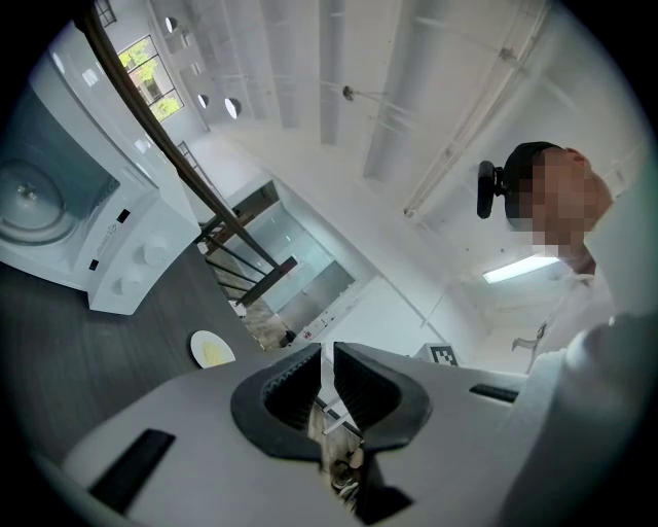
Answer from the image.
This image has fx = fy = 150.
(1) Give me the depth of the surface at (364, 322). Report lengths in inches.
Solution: About 90.9 in.
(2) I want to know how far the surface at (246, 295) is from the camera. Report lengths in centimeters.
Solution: Roughly 223.0 cm.
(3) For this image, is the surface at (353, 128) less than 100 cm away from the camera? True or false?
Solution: false
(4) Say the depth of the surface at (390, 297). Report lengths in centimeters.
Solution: About 244.0 cm.
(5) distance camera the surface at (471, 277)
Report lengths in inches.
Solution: It's 87.7 in away.
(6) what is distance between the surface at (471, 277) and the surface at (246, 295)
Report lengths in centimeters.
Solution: Looks like 387.3 cm.
